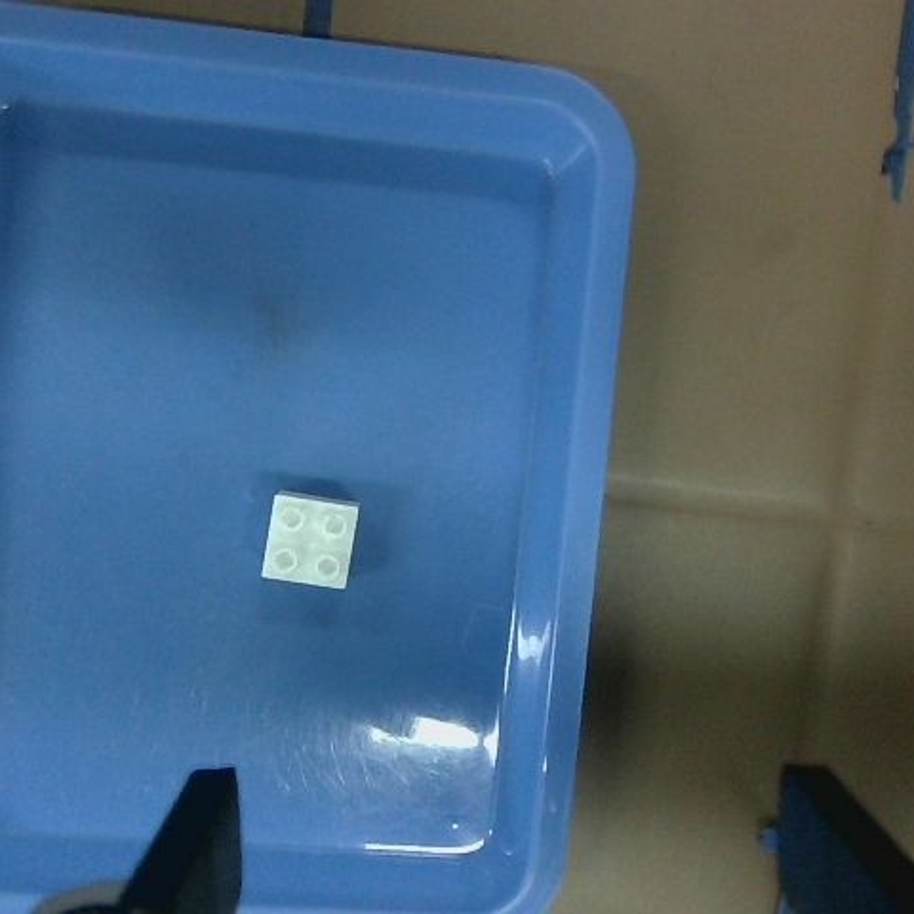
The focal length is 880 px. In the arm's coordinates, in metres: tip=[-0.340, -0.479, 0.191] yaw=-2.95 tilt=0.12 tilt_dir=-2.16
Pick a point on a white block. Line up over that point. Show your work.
White block: at (311, 534)
Going straight down, the gripper lands at: (437, 591)
Error right in the image ≈ -0.048 m
Error up in the image ≈ 0.028 m
Image right, in the arm's axes = (cos(yaw), sin(yaw)) = (cos(-2.95), sin(-2.95)) = (-0.982, -0.190)
Image up, in the arm's axes = (-sin(yaw), cos(yaw)) = (0.190, -0.982)
Move = error right · image right + error up · image up = -0.048 · (-0.982, -0.190) + 0.028 · (0.190, -0.982) = (0.052, -0.018) m
Target = tip + move = (-0.340, -0.479) + (0.052, -0.018) = (-0.288, -0.497) m
Length of the move = √(0.052² + (-0.018)²) = 0.055 m
Already lined up (within 0.02 m)? 0.055 ≥ 0.02, so no
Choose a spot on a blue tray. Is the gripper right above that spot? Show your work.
Blue tray: at (200, 271)
Going straight down, the gripper lands at: (437, 591)
Error right in the image ≈ -0.089 m
Error up in the image ≈ 0.129 m
Image right, in the arm's axes = (cos(yaw), sin(yaw)) = (cos(-2.95), sin(-2.95)) = (-0.982, -0.190)
Image up, in the arm's axes = (-sin(yaw), cos(yaw)) = (0.190, -0.982)
Move = error right · image right + error up · image up = -0.089 · (-0.982, -0.190) + 0.129 · (0.190, -0.982) = (0.112, -0.110) m
Target = tip + move = (-0.340, -0.479) + (0.112, -0.110) = (-0.228, -0.589) m
Length of the move = √(0.112² + (-0.110)²) = 0.157 m
Lined up (within 0.02 m)? 0.157 ≥ 0.02, so no
